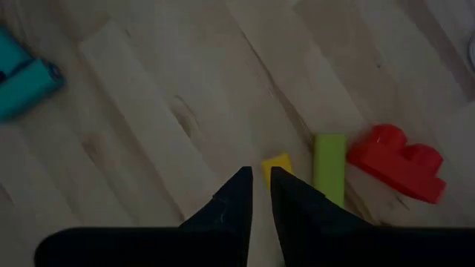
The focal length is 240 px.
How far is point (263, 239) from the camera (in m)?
0.220
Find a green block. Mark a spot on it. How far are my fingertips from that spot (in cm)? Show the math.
Where the fingertips would meet: pixel (262, 175), depth ≈ 10.9 cm
Green block: pixel (330, 143), depth ≈ 19.6 cm
Forward = object depth - fingertip depth = 19.6 - 10.9 = 8.7 cm
Right of the fingertips ≈ 6.4 cm
Down from the fingertips ≈ -1.1 cm
Straight-line distance = √(forward² + right² + down²) = √(8.7² + 6.4² + (-1.1)²) = 10.9 cm
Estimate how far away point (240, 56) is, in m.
0.212
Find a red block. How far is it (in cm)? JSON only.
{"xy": [404, 165], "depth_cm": 17.7}
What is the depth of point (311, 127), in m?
0.211
